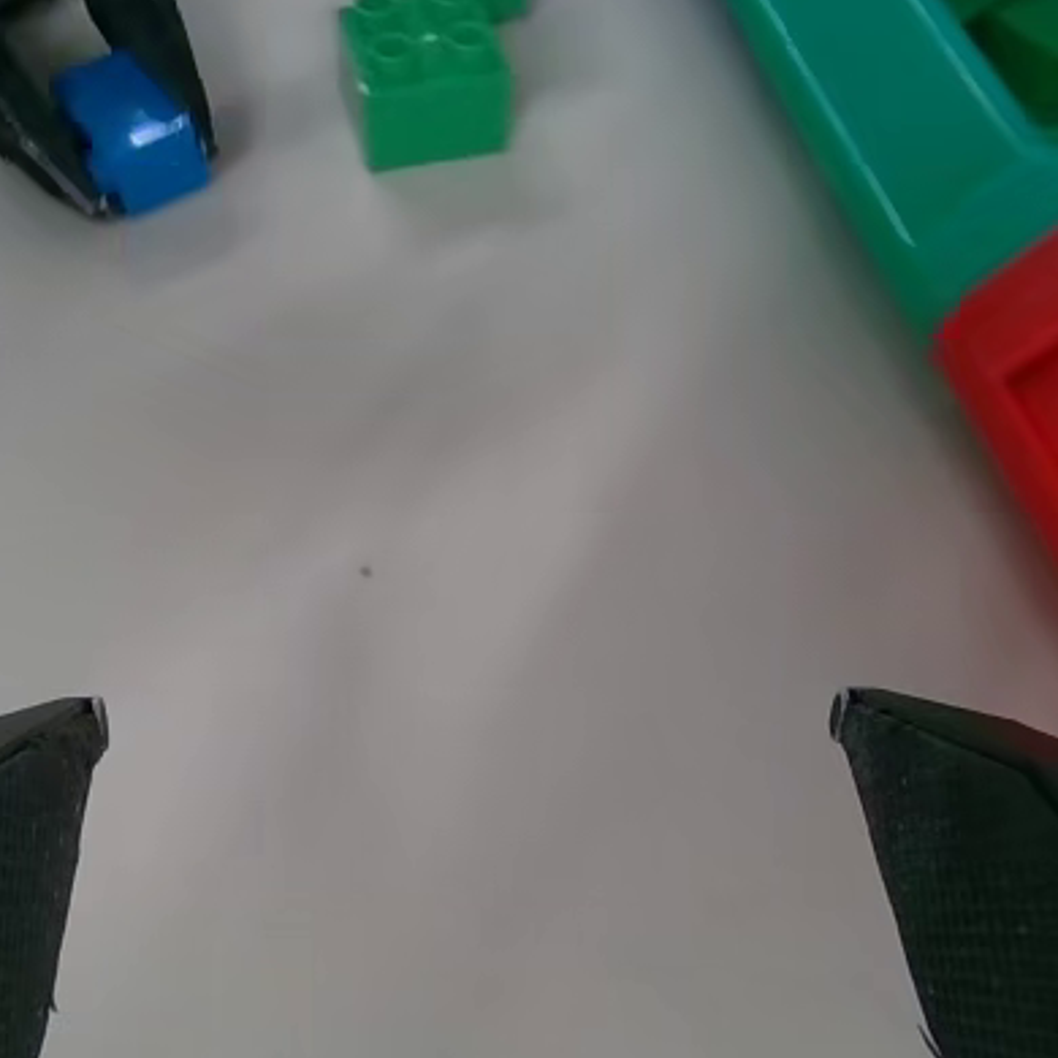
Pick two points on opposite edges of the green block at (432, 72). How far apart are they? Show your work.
Physical size ≈ 3.3 cm
Opposite edges: (346, 86), (506, 61)
Apparent size = √((506 - 346)² + (86 - 61)²) = 162 px
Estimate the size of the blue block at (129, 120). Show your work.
Physical size ≈ 3.2 cm
Opposite edges: (100, 57), (167, 202)
Apparent size = √((167 - 100)² + (202 - 57)²) = 160 px
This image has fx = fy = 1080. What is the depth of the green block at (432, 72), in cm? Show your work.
Depth = focal length · physical size / apparent size = 1080 · 3.3 / 162 = 22.0 cm
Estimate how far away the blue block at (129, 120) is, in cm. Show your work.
Depth = focal length · physical size / apparent size = 1080 · 3.2 / 160 = 21.6 cm
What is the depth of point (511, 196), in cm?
22.8
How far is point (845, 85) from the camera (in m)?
0.19
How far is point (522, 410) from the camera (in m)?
0.20
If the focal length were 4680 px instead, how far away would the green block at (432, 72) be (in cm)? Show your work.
Depth = focal length · physical size / apparent size = 4680 · 3.3 / 162 = 95.3 cm
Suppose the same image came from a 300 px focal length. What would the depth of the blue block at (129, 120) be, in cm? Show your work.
Depth = focal length · physical size / apparent size = 300 · 3.2 / 160 = 6.0 cm
